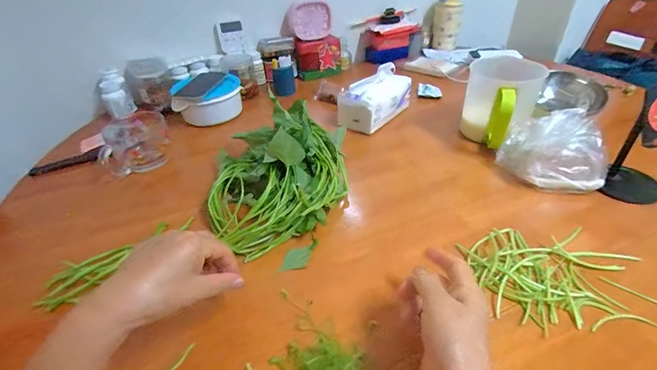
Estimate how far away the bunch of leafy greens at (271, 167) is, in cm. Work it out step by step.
Endpoints: (342, 127), (234, 253)
True span ~ 25.3 cm
Span in the image = sqrt((342 - 234)**2 + (253 - 127)**2) = 166 px
Focal length ~ 330 px
Depth = focal length * true span / span in the image = 330 * 25.3 / 166 = 50.3 cm
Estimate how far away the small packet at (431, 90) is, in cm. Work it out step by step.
Endpoints: (417, 90), (442, 93)
True span ~ 6.5 cm
Span in the image = sqrt((442 - 417)**2 + (93 - 90)**2) = 25 px
Depth = focal length * true span / span in the image = 330 * 6.5 / 25 = 85.8 cm
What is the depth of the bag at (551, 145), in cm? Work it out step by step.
Endpoints: (495, 159), (608, 159)
True span ~ 18.1 cm
Span in the image = 608 - 495 = 113 px
Depth = focal length * true span / span in the image = 330 * 18.1 / 113 = 52.9 cm
